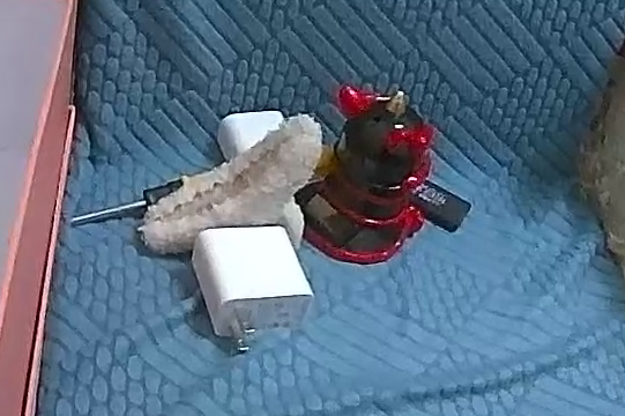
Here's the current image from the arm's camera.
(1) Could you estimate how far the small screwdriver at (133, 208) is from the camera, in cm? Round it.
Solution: About 50 centimeters.
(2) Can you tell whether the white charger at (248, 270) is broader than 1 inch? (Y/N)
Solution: Y
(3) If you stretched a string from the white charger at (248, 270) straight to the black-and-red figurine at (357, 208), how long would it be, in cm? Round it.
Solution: Around 9 centimeters.
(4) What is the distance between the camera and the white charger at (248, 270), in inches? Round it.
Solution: The camera is 17 inches from the white charger at (248, 270).
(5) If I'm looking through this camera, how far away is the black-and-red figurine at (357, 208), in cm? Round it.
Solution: 50 centimeters.
